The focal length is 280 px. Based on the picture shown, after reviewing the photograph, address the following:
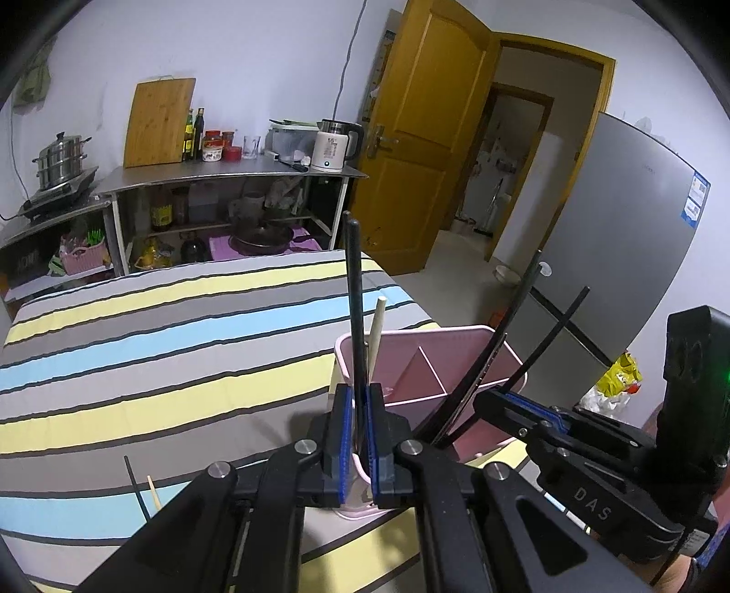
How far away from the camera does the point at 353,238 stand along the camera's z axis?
0.282 feet

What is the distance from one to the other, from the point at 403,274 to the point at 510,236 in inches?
57.29

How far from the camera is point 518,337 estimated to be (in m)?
1.027

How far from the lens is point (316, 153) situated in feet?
3.439

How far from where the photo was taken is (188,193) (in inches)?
41.74

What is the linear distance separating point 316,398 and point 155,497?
206 mm

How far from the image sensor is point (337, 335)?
383 millimetres

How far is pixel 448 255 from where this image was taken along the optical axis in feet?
8.594

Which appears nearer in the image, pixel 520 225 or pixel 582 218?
pixel 582 218

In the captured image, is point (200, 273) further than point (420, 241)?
No

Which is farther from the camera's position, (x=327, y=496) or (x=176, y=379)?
(x=176, y=379)

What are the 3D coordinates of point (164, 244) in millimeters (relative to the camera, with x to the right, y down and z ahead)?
(-1020, -385, 1155)

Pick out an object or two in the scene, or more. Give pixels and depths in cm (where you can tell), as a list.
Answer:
- black chopstick (354,292)
- pale chopstick (377,329): 12.1 cm

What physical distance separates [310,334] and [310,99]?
1.467m

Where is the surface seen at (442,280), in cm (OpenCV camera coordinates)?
(64.7, -30.1, 216.0)

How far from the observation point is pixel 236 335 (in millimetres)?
336

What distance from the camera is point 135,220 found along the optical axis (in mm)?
922

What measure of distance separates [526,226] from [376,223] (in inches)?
71.10
